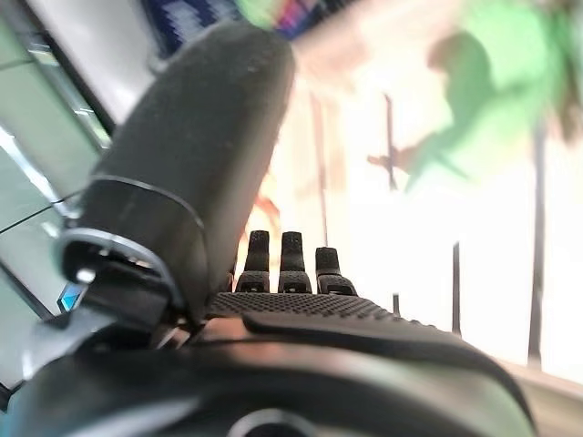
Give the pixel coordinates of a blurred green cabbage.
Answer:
(492,117)

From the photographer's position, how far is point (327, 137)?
415 mm

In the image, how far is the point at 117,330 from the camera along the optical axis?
0.161ft

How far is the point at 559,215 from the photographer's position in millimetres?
267

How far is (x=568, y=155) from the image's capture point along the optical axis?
10.09 inches

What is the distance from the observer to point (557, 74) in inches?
9.85
